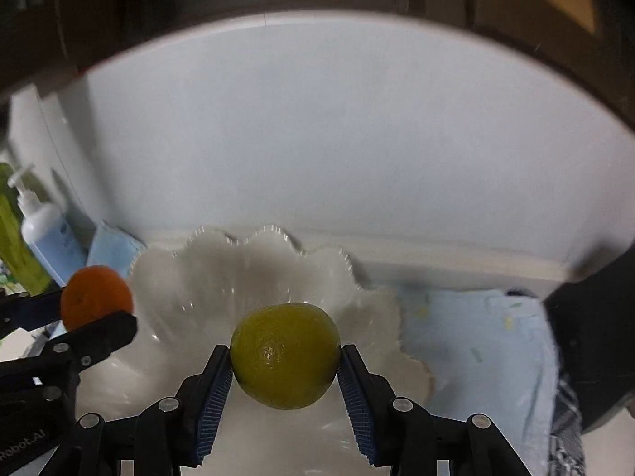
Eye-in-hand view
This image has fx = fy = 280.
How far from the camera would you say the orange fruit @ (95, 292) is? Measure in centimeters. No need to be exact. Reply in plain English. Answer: I'd say 12 cm.
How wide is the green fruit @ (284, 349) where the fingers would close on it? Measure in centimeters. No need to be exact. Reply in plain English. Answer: 4 cm wide.
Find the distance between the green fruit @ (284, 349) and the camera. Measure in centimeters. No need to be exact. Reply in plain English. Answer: Roughly 10 cm from the viewpoint.
